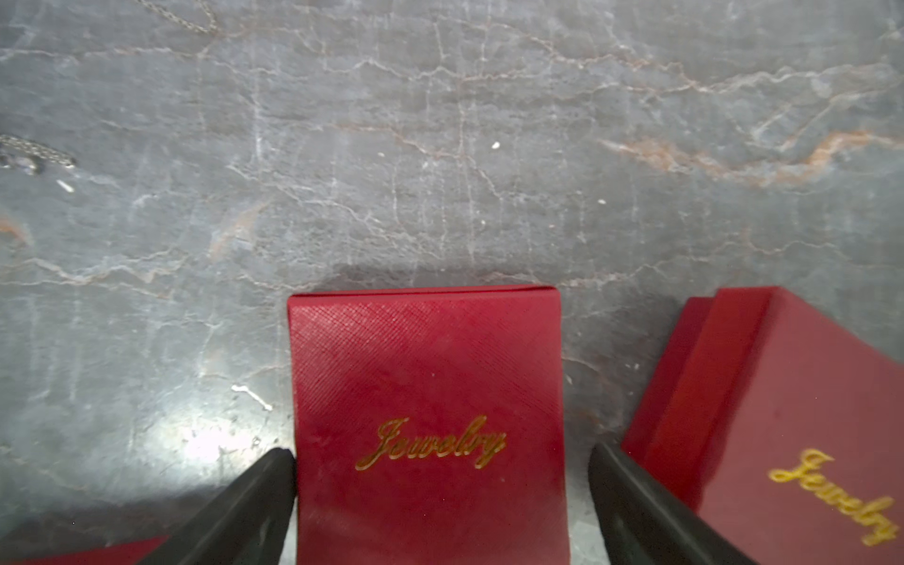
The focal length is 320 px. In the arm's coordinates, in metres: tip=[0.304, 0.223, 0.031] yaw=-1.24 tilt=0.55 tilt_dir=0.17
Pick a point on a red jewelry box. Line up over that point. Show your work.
Red jewelry box: at (428, 371)
Spot straight below the gripper: (444, 461)
Error right in the image ~ -0.006 m
Error up in the image ~ 0.026 m
Image right, in the arm's axes = (cos(yaw), sin(yaw)) = (cos(-1.24), sin(-1.24)) = (0.325, -0.946)
Image up, in the arm's axes = (-sin(yaw), cos(yaw)) = (0.946, 0.325)
Move = error right * image right + error up * image up = -0.006 * (0.325, -0.946) + 0.026 * (0.946, 0.325) = (0.023, 0.014) m
New position = tip + move = (0.304, 0.223) + (0.023, 0.014) = (0.327, 0.237) m
Length of the move = sqrt(0.023**2 + 0.014**2) = 0.027 m
Lined up before moving (within 0.02 m)? 0.027 >= 0.02, so no
